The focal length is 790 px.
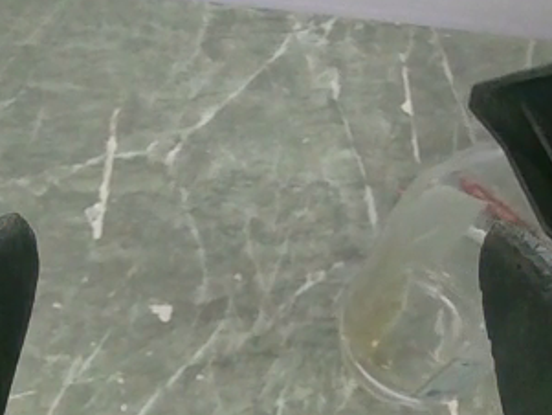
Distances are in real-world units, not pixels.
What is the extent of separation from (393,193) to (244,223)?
0.366ft

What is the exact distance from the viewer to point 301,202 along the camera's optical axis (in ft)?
1.81

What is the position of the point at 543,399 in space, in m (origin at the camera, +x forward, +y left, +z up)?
(0.113, -0.038, -0.027)

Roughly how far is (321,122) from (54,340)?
0.809 ft

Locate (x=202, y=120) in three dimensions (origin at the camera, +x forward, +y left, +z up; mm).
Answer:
(573, 53, 64)

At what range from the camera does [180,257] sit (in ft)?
1.69

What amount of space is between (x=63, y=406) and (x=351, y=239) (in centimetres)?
21.2

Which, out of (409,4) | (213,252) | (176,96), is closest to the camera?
(213,252)

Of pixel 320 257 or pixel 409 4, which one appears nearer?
pixel 320 257

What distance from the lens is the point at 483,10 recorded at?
2.155ft

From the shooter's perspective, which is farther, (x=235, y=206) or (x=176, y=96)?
(x=176, y=96)

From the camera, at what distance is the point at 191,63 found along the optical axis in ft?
1.96

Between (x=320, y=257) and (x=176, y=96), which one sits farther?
(x=176, y=96)

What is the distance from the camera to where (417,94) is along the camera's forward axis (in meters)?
0.62

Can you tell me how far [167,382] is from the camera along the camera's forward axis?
47.3 centimetres

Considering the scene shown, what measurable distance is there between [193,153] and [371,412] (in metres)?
0.21

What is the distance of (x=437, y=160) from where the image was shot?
0.59 m

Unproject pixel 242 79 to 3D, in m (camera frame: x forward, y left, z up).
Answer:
(0.599, 0.025, 0.098)

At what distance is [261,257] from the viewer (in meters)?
0.52

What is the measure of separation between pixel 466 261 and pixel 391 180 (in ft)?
0.32

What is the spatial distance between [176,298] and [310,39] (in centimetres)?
25.0

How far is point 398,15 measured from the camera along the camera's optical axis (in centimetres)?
65.9

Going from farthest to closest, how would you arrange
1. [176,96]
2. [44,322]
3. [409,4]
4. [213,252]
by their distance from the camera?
[409,4] → [176,96] → [213,252] → [44,322]
